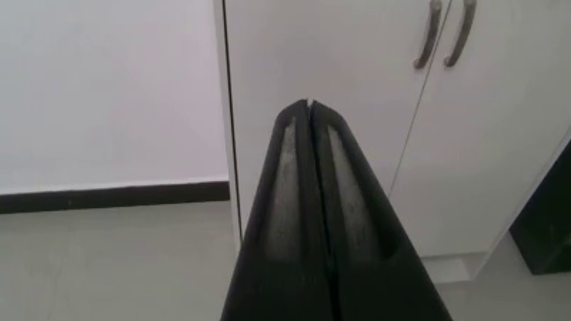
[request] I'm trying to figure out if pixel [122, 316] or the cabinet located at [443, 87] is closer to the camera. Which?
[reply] cabinet located at [443, 87]
